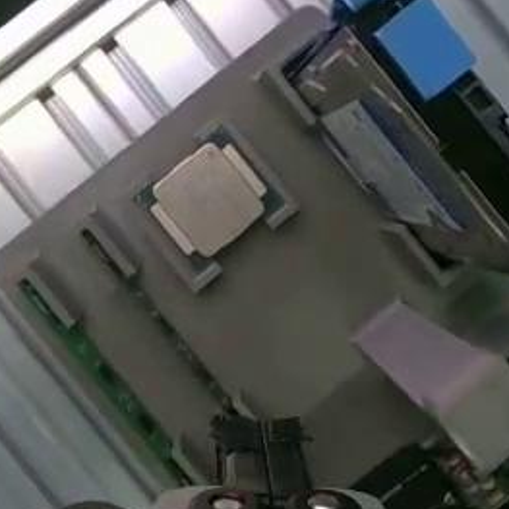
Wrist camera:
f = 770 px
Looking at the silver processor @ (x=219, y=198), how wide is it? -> ~4.9 cm
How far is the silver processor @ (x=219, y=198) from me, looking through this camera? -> ~36.0 cm
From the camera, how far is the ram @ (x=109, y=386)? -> ~34.8 cm
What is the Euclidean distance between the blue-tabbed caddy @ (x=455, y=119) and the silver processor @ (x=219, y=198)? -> ~15.2 cm
